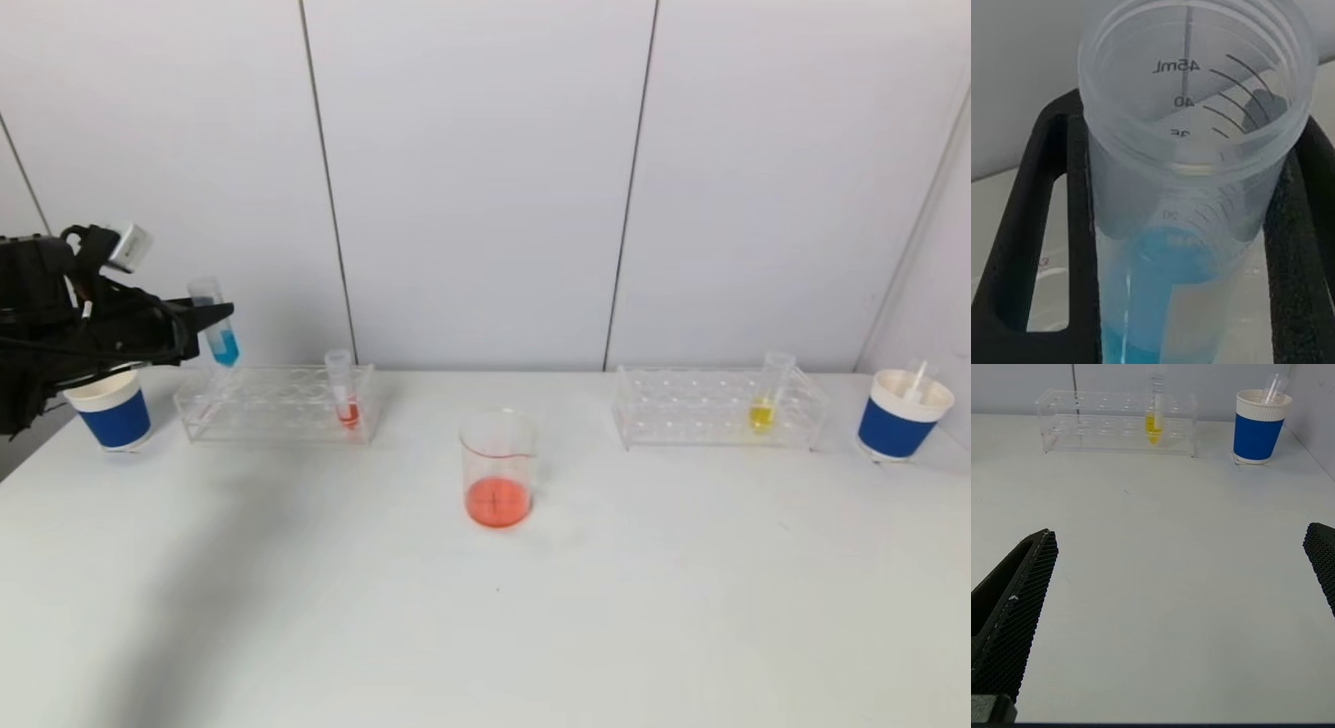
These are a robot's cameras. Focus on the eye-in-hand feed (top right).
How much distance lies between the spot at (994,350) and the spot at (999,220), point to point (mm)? 279 millimeters.
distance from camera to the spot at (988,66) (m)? 0.312 meters.
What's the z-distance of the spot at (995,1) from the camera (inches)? 11.3 inches.
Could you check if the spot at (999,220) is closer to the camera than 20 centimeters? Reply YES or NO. NO.
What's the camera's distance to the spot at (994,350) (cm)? 7.7 centimeters.
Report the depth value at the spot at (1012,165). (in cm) 37.1 centimeters.
